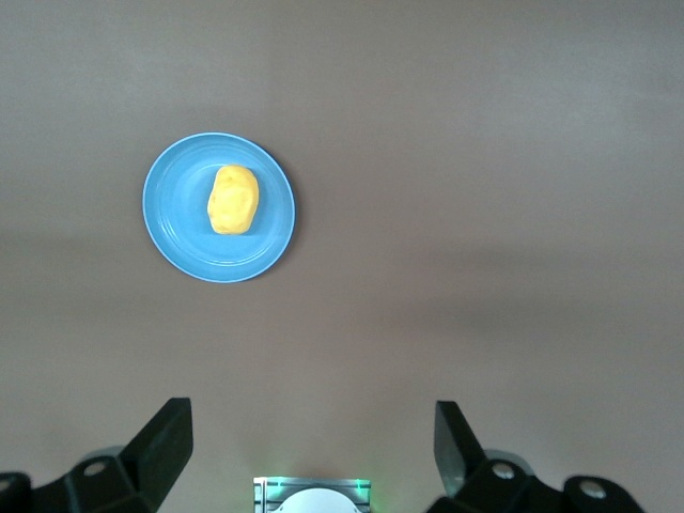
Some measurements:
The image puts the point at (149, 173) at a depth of 52.4 centimeters.
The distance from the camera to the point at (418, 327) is 61.2 centimeters.
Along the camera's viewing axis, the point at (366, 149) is 54.6 centimeters out.
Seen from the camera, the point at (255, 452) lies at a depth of 66.6 centimeters.
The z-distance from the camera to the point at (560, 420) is 66.0 centimeters.
